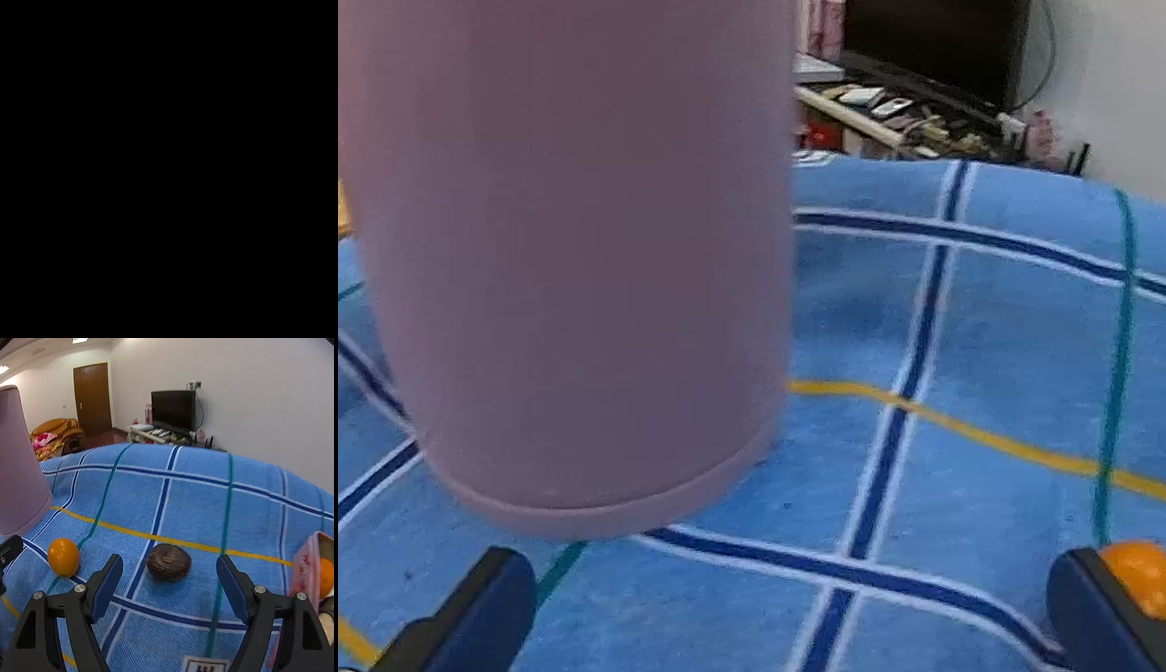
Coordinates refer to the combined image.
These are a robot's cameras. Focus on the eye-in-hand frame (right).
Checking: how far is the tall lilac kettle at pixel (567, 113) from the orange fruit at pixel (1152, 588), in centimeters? 16.5 centimetres
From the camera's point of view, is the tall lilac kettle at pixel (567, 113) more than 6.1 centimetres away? yes
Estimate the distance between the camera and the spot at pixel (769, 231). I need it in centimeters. 15.9 centimetres
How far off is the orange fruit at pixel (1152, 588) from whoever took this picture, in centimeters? 11.5 centimetres
